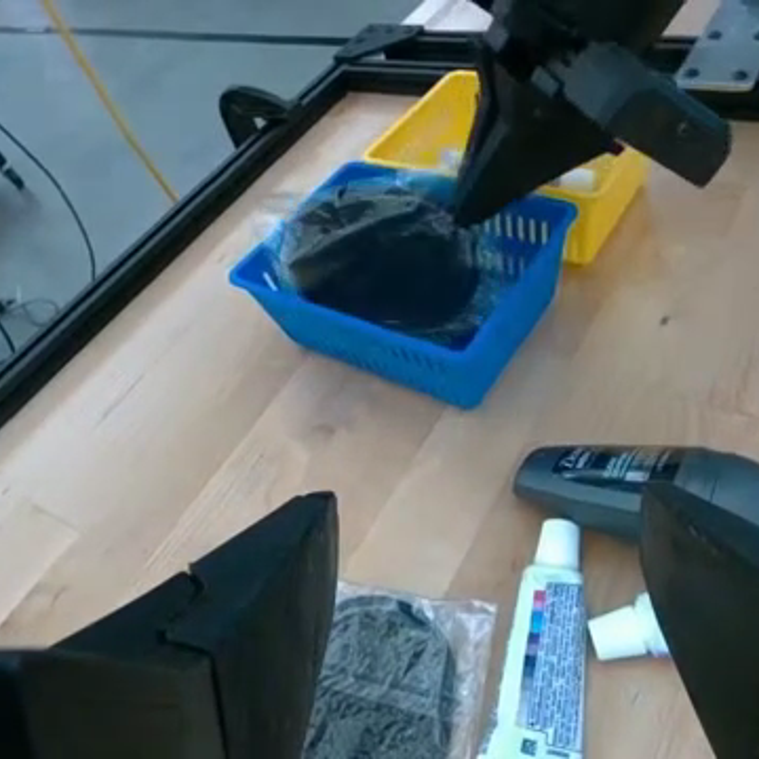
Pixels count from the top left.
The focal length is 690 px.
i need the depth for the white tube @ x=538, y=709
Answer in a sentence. Measured from the camera, the white tube @ x=538, y=709 is 24.4 cm away.
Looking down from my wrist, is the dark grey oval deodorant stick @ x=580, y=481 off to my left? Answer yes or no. No.
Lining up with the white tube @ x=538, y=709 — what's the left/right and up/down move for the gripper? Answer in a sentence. Getting the TCP in line with the white tube @ x=538, y=709 takes 3.2 cm to the right and 13.7 cm down.
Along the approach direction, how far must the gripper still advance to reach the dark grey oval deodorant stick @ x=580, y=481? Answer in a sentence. Counting only the direction the gripper points, the dark grey oval deodorant stick @ x=580, y=481 is ahead of the jaw tips by 15.1 cm.
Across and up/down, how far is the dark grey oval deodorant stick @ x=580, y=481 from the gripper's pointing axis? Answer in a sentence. The sideways and vertical offset from the gripper's axis to the dark grey oval deodorant stick @ x=580, y=481 is 5.4 cm to the right and 7.5 cm down.
